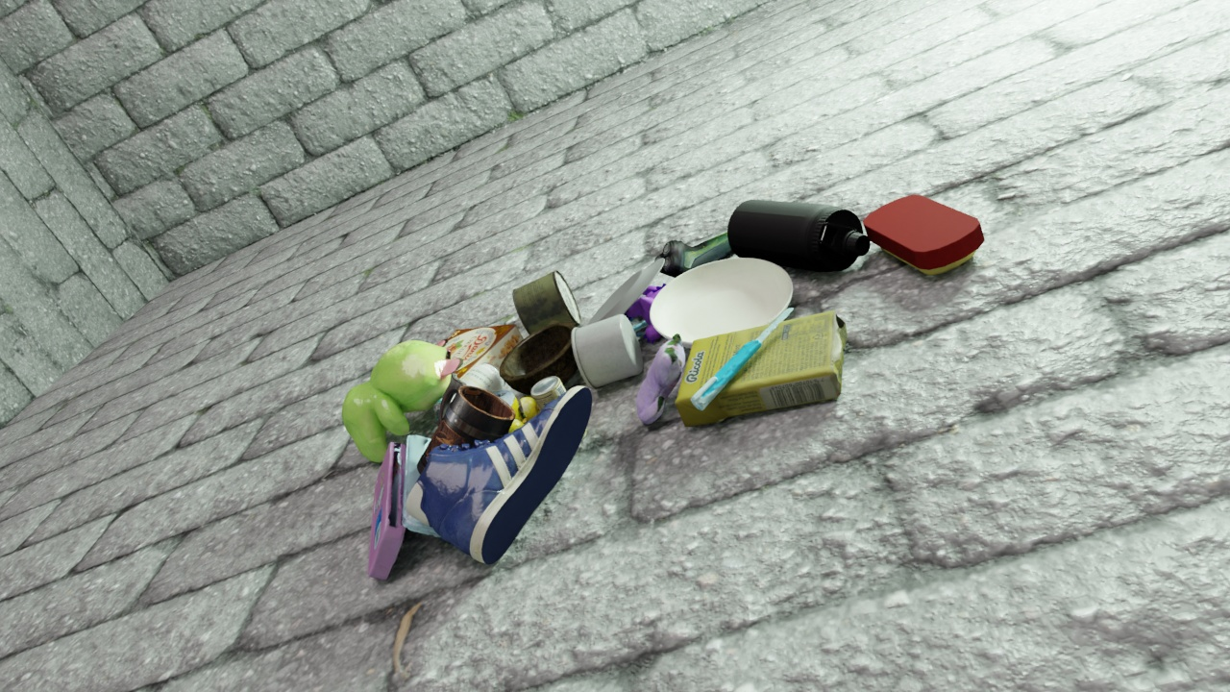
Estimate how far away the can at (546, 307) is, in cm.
133.7
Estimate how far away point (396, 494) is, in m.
1.02
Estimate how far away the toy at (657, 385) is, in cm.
100.9
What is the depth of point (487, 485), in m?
0.93
